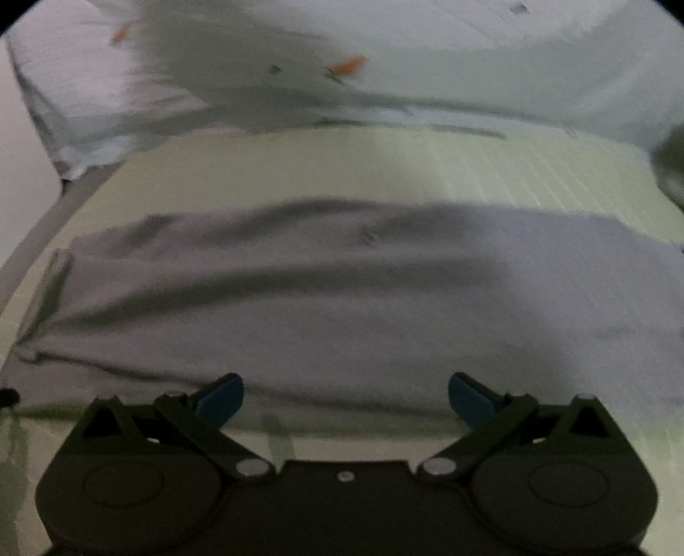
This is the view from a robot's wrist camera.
**Pick the nearer of the surface at x=212, y=400 and the surface at x=129, y=435.**
The surface at x=129, y=435

**Is the surface at x=164, y=119 farther from the camera than the surface at x=185, y=74, or is it the other way around?**
The surface at x=164, y=119

**Compute the depth of the surface at x=287, y=246 in camera coordinates. In mm, please. Roughly is fine.**
280 millimetres

**please estimate depth for the surface at x=283, y=269
In mm, please. Roughly is fine.**
250 millimetres

**How much distance separates the camera from the surface at x=206, y=69? In mm, please. Roughly is fine.**
407 millimetres

